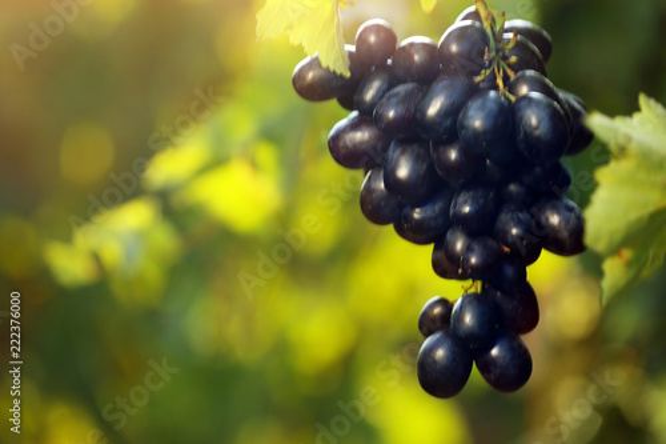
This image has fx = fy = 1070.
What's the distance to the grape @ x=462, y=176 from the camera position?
373 mm

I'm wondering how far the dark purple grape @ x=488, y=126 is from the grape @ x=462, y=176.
26 mm

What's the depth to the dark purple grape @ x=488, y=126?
354 mm

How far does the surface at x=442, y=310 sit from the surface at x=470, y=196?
53 mm

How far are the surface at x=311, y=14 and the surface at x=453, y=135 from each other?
72 mm

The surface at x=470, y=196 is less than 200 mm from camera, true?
nope

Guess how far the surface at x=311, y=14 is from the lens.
394 mm

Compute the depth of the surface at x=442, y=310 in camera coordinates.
405 mm

